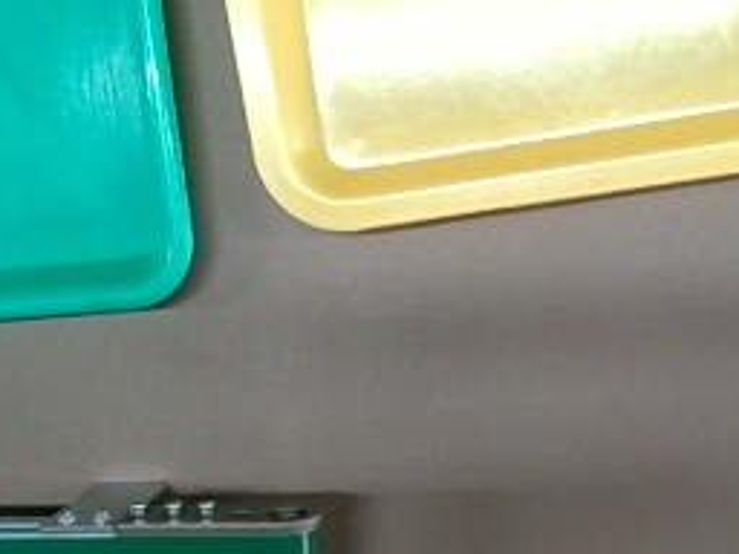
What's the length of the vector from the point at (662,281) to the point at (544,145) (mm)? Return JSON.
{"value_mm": 77}
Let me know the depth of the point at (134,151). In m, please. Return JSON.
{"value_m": 0.505}
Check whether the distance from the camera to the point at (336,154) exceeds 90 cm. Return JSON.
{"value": false}
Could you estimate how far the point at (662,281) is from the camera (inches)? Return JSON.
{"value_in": 18.6}
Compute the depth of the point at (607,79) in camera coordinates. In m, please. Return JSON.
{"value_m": 0.469}
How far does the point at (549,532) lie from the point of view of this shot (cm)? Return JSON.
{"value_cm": 49.3}
